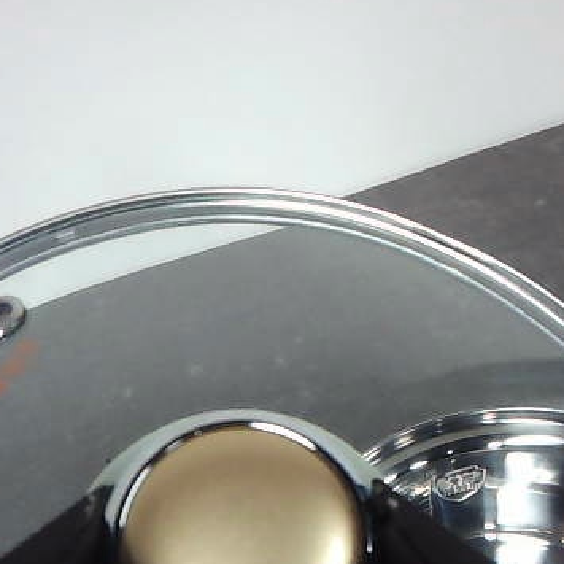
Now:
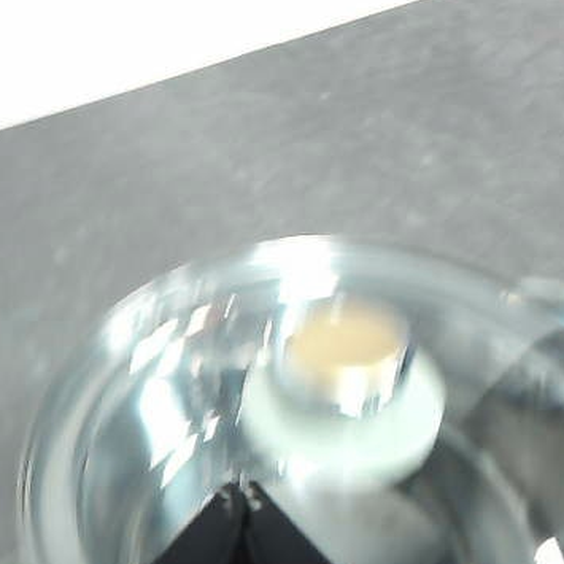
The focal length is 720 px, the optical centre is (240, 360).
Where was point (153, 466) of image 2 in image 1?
out of view
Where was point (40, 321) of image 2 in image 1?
hidden
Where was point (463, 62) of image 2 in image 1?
out of view
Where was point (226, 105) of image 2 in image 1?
[441, 211]
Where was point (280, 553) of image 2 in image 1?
on the gripper
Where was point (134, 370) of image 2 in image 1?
hidden
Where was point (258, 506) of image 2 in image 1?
on the gripper
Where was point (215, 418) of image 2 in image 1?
hidden
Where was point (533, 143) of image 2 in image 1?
out of view
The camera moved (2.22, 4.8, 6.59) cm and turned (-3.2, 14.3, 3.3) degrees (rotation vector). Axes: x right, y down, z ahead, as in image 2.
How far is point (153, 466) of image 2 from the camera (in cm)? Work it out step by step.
Match in image 1: out of view, so can't triangulate
Estimated depth ≈ 33.5 cm
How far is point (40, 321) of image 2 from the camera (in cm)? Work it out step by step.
Match in image 1: hidden, so can't triangulate
Estimated depth ≈ 53.4 cm
